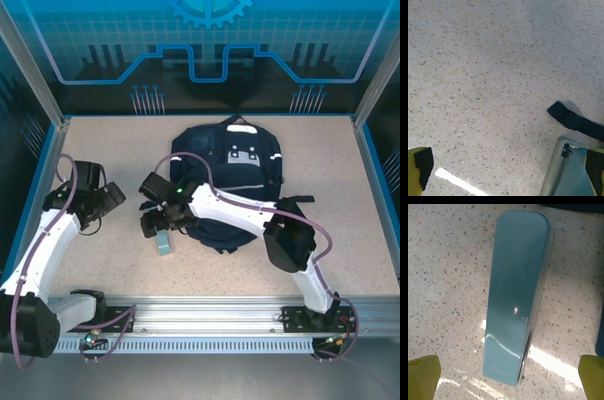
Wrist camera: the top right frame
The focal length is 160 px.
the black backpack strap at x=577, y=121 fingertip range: 175 mm
